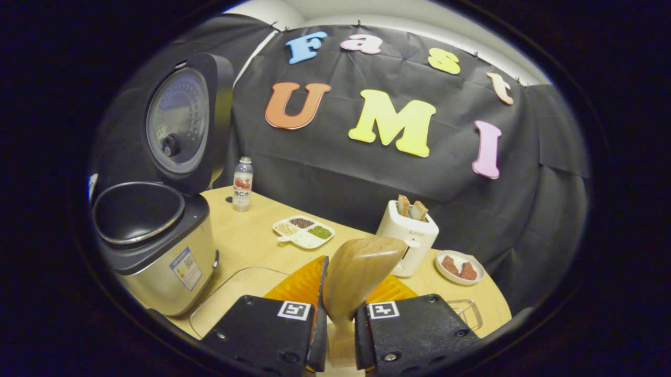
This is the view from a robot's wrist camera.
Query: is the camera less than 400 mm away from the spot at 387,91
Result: nope
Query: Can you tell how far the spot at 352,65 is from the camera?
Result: About 64.9 cm.
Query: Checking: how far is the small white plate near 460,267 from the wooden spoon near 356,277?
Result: Roughly 55.5 cm in a straight line.
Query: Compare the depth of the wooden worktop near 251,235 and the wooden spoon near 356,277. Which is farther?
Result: The farther one is the wooden worktop.
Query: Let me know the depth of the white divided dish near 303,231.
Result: I'd estimate 48.2 cm.
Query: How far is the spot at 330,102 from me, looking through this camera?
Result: Roughly 69.6 cm from the viewpoint.
